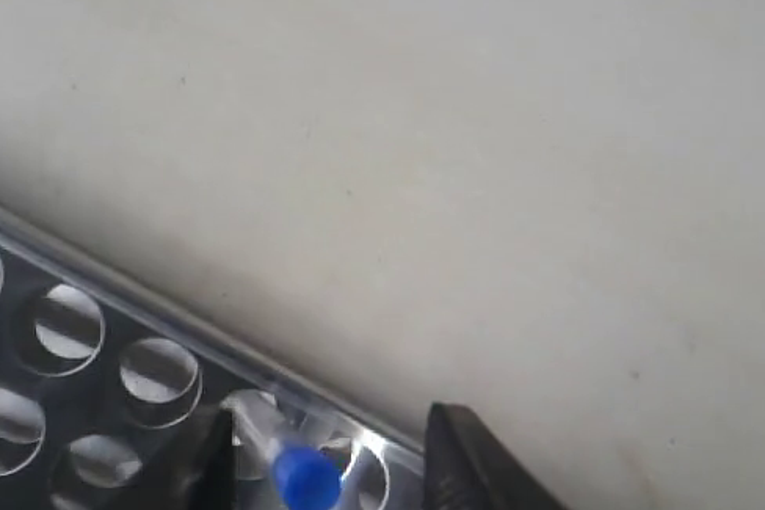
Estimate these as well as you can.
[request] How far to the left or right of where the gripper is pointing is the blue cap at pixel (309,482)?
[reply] left: 0.004 m
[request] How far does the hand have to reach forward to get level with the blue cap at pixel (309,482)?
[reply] 0.024 m
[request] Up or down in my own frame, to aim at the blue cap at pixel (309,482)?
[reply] down
